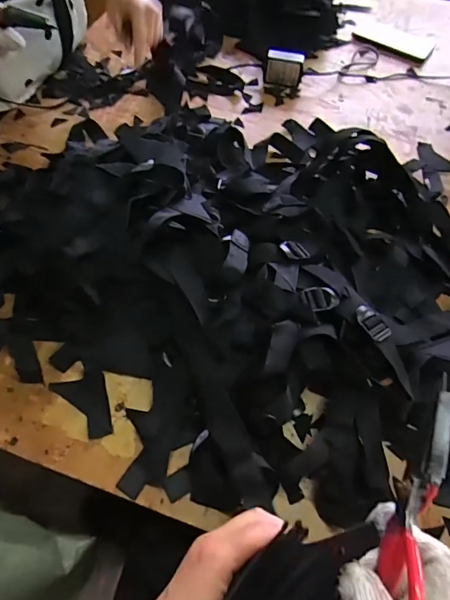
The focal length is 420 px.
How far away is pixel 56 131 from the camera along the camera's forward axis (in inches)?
27.81

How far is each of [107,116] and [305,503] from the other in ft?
2.198

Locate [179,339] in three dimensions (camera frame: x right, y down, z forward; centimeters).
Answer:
(-5.1, 4.5, 47.2)

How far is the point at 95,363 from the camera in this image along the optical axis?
19.23 inches

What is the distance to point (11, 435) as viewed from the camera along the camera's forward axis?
17.96 inches

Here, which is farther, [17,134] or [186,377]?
[17,134]

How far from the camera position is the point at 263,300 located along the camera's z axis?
46.3 centimetres

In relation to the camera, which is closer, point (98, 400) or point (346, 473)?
point (346, 473)

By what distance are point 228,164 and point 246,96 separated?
203 mm

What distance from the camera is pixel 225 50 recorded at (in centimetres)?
83.6

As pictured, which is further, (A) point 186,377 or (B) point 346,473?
(A) point 186,377

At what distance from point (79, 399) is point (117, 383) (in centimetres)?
4.5

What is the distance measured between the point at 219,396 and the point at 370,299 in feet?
0.740

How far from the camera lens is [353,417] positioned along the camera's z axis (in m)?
0.431

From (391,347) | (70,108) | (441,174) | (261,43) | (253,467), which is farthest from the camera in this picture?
(261,43)

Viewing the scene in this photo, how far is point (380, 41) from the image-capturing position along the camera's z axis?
2.827ft

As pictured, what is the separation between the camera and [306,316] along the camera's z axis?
0.455 meters

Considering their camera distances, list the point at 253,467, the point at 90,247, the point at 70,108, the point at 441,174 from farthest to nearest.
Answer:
the point at 70,108, the point at 441,174, the point at 90,247, the point at 253,467

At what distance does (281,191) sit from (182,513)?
41.7cm

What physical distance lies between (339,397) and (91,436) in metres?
0.270

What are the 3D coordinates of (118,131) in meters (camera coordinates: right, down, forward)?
(-0.141, -0.225, 0.557)

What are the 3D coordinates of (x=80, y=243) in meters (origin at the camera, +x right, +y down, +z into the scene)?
(-0.170, -0.067, 0.493)

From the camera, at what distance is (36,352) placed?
50.3cm
